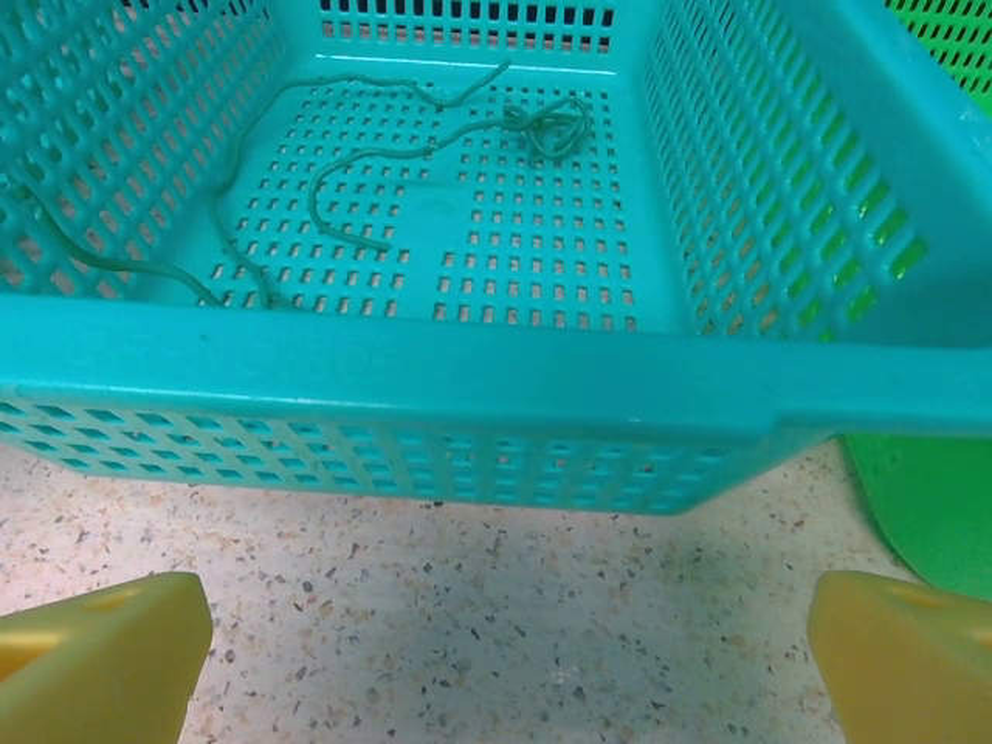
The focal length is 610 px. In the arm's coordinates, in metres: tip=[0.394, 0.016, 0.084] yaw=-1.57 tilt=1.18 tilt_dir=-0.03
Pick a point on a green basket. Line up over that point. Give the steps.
Green basket: pixel (930, 512)
Where the gripper would land: (484, 716)
Offset right in the image ~ 0.114 m
Offset up in the image ~ 0.041 m
Image right, in the arm's axes = (cos(yaw), sin(yaw)) = (cos(-1.57), sin(-1.57)) = (0.001, -1.000)
Image up, in the arm's axes = (-sin(yaw), cos(yaw)) = (1.000, 0.001)
Move = offset right * image right + offset up * image up = 0.114 * (0.001, -1.000) + 0.041 * (1.000, 0.001) = (0.041, -0.114) m
Target = tip + move = (0.394, 0.016) + (0.041, -0.114) = (0.435, -0.098) m
Distance to move = sqrt(0.041**2 + (-0.114)**2) = 0.121 m
Lined up before moving (within 0.02 m)? 0.121 >= 0.02, so no
